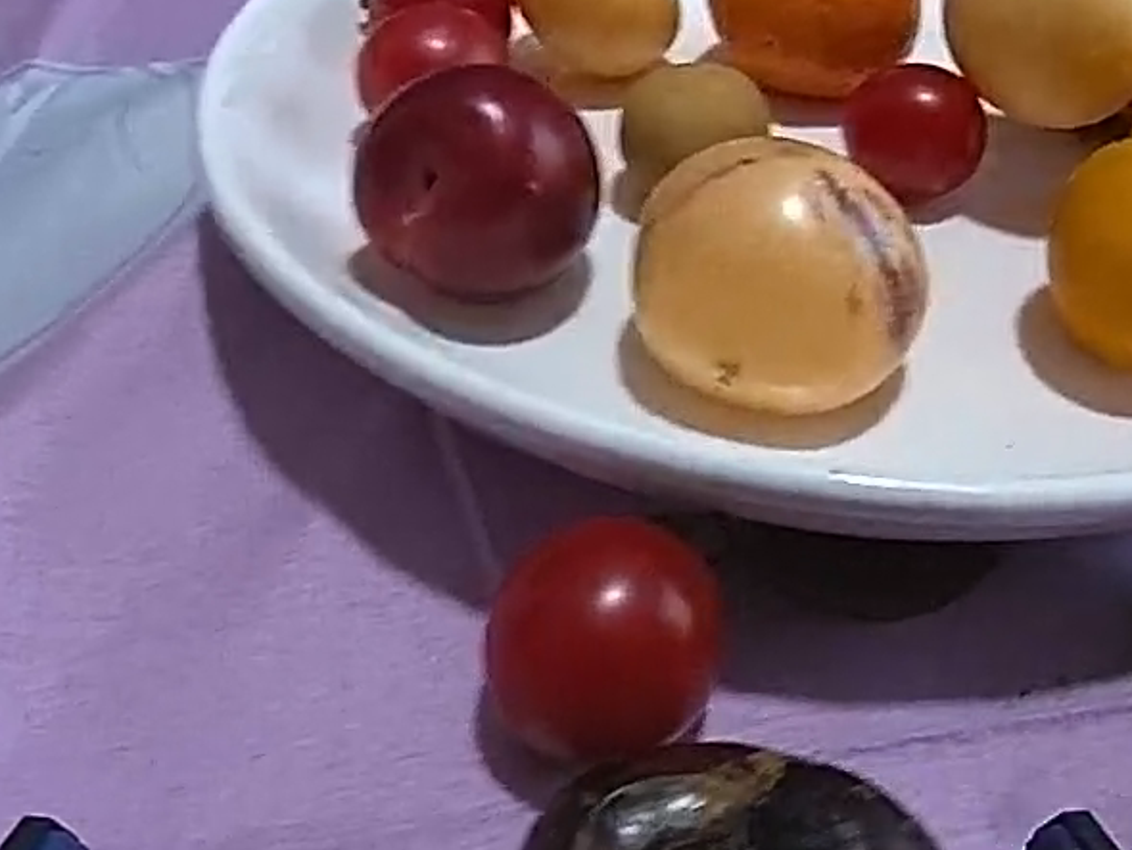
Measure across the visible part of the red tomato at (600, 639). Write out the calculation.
True size ≈ 2.9 cm
Endpoints: (484, 639), (722, 639)
Size in pixels = 722 − 484 = 238 px
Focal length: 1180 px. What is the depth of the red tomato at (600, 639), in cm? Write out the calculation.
Distance = focal length × true size ÷ size in pixels = 1180 × 2.9 ÷ 238 = 14.4 cm
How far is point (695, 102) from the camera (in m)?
0.21
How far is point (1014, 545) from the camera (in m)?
0.17
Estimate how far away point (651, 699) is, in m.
0.14
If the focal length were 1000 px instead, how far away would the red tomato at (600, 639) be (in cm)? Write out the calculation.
Distance = focal length × true size ÷ size in pixels = 1000 × 2.9 ÷ 238 = 12.2 cm
